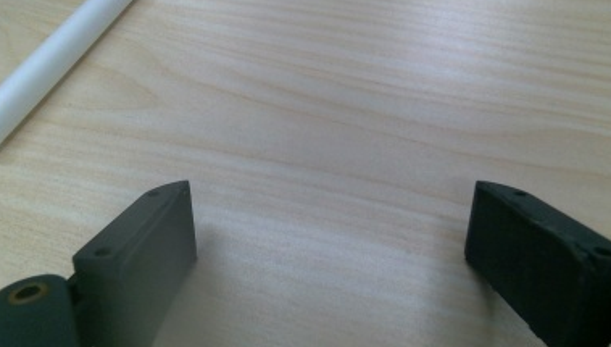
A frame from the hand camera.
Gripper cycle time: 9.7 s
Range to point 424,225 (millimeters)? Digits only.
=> 114
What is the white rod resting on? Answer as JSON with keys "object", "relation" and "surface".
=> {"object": "white rod", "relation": "on", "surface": "light wood-grain surface"}
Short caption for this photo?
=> Open gripper above a wooden surface
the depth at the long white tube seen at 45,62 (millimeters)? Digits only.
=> 134
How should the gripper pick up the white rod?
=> Close the jaws across its narrow width
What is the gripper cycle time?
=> 9.7 s
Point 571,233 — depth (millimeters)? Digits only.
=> 67
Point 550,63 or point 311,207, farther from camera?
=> point 550,63
